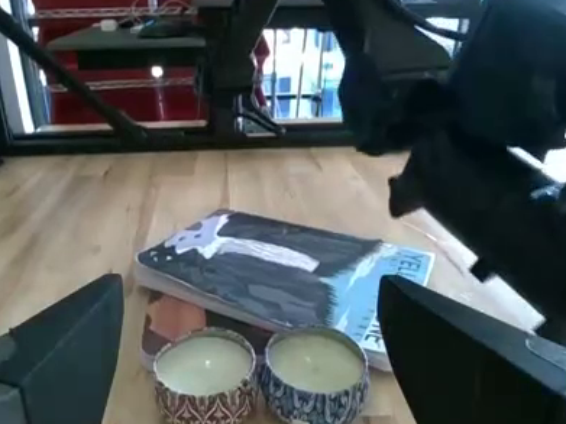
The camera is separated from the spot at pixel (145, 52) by 101 centimeters.
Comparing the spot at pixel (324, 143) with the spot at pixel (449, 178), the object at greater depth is the spot at pixel (324, 143).
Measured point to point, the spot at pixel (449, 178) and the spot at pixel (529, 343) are 21 centimeters apart.
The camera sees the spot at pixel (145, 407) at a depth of 28 centimeters.
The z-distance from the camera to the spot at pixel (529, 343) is 8 centimeters.
